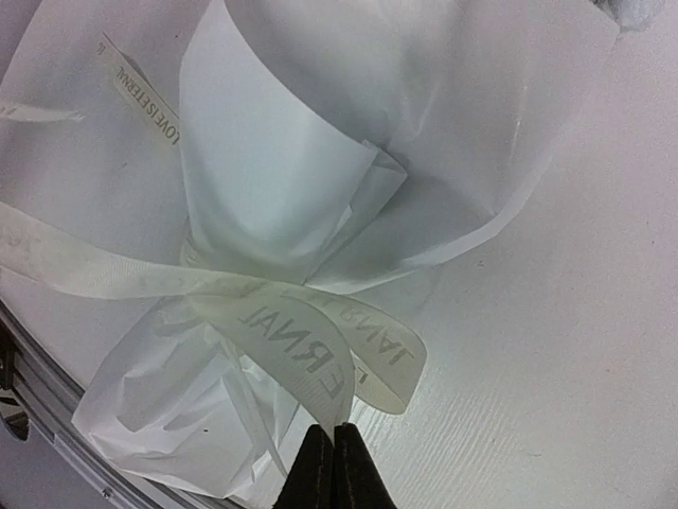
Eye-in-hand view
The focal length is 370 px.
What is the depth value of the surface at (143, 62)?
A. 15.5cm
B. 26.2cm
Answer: B
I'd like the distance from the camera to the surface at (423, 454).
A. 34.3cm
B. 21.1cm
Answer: B
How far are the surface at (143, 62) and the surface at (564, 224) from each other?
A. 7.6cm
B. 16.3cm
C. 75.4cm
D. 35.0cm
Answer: D
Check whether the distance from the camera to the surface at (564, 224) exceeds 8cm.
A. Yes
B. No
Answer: A
